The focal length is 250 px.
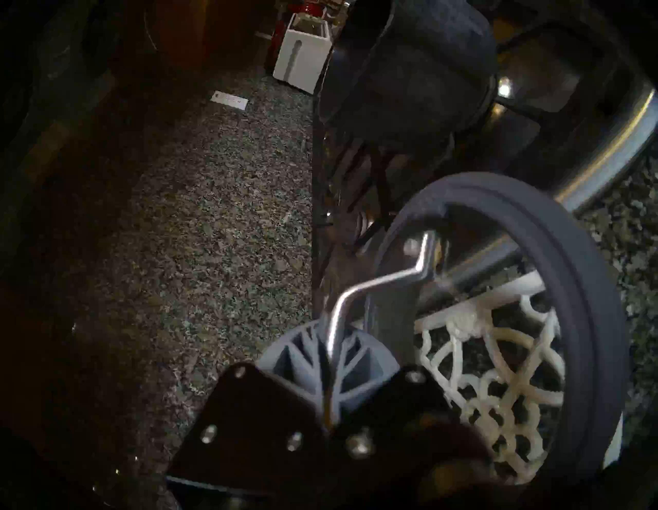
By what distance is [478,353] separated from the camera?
157 millimetres

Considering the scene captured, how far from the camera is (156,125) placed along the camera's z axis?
581mm

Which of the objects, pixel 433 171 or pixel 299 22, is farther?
pixel 299 22

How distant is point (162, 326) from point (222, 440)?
419mm

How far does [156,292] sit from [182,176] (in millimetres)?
282

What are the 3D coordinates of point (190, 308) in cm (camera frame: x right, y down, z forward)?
(-23.9, 9.2, 41.7)

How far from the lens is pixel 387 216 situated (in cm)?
27.6

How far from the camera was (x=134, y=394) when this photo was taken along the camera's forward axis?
1.041ft

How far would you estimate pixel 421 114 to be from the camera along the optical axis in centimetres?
16.8

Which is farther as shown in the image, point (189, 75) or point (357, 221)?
point (189, 75)

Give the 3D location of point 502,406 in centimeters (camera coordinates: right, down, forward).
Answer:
(10.5, 9.1, 13.1)

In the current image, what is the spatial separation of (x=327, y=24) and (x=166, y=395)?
4.601ft

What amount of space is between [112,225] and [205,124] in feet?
1.291

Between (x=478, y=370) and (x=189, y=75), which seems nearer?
(x=478, y=370)

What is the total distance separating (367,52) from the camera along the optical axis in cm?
23.6

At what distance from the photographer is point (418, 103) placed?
0.522 feet

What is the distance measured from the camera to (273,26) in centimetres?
130.3
